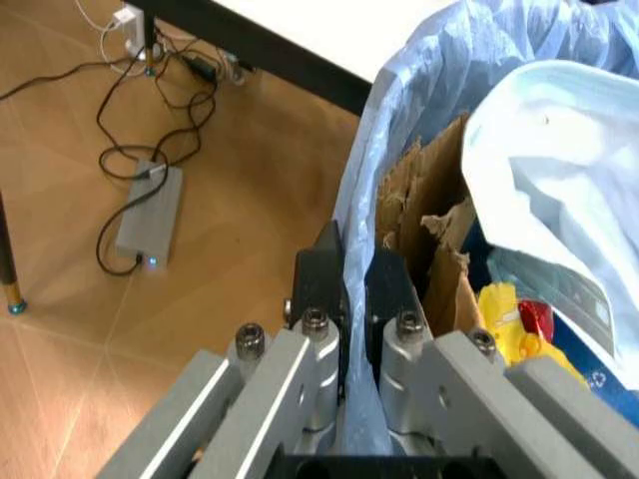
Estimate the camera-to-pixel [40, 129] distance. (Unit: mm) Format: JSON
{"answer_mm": 1011}
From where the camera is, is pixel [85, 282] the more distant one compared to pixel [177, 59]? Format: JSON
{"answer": false}
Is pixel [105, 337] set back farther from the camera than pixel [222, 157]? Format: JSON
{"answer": false}
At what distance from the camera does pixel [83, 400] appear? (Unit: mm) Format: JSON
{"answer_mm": 772}
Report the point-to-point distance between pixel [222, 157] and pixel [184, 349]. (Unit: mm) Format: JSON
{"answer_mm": 556}
